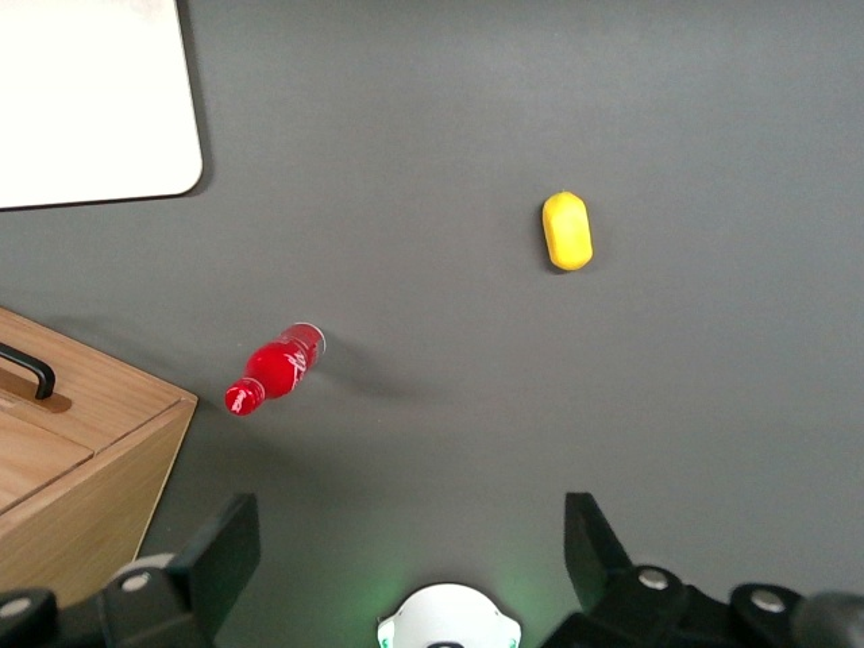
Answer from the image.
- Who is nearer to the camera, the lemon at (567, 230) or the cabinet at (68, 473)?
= cabinet
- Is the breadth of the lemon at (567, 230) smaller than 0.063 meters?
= Yes.
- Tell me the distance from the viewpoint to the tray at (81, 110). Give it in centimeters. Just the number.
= 56.2
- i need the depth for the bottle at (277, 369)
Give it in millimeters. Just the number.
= 489
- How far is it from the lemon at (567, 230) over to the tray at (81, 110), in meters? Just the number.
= 0.540
